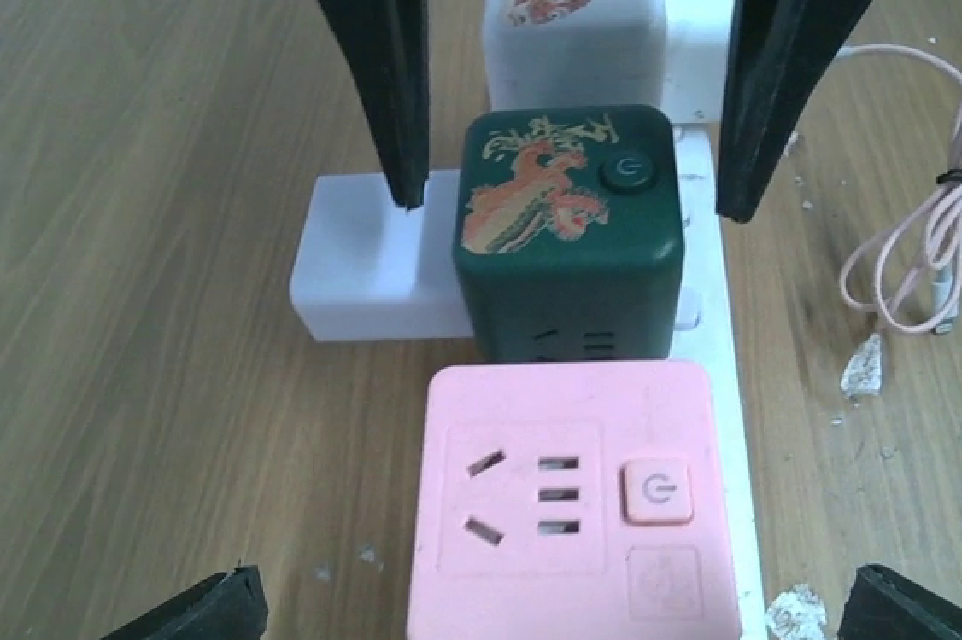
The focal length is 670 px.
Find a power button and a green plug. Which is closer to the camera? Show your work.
Power button: at (655, 483), depth ≈ 12.6 cm
Green plug: at (568, 250), depth ≈ 15.7 cm
Compare the depths: 12.6 < 15.7
Closer: power button
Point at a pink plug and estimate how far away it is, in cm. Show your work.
Position in the image: (574, 557)
Opposite edges: (417, 528), (724, 521)
Size in pixels = √((724 − 417)² + (528 − 521)²) = 307 px
Real size ≈ 5.7 cm
Distance = focal length × real size ÷ size in pixels = 670 × 5.7 ÷ 307 = 12.4 cm
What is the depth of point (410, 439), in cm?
23.2
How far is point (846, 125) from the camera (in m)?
0.297
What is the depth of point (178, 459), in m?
0.232
